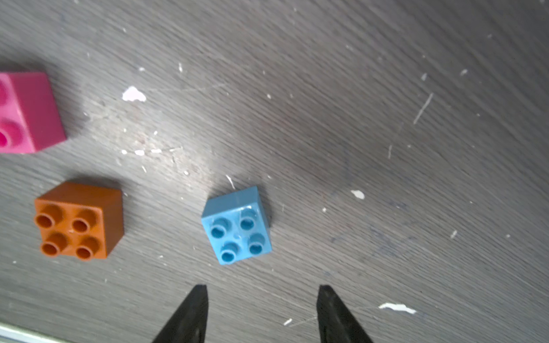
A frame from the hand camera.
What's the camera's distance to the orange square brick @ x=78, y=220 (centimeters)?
11.2
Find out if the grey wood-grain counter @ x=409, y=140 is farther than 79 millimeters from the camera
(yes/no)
yes
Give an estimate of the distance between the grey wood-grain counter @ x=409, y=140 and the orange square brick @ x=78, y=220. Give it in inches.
7.1
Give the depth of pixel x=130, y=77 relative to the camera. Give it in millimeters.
106
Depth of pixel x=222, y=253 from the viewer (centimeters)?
12.0
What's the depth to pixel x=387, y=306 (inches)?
7.0
